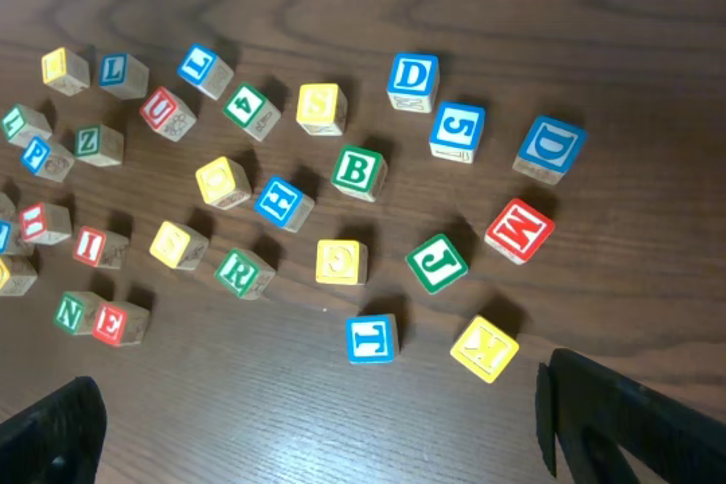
If the yellow cube at [484, 348] stays put, which way does the green cube at [362, 167] go to reach it, right or left?
Answer: right
On screen, must the yellow cube at [484, 348] move down or up to reach the green cube at [362, 167]?
Answer: up
